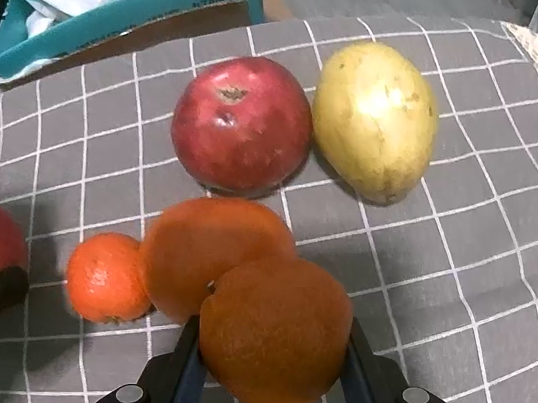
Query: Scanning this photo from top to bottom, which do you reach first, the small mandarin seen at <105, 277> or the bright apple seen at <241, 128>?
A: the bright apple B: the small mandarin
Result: A: the bright apple
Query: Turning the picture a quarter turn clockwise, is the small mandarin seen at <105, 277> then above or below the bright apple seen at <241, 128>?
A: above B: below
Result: A: above
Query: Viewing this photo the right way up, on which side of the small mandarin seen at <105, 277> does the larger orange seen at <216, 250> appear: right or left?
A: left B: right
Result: B: right
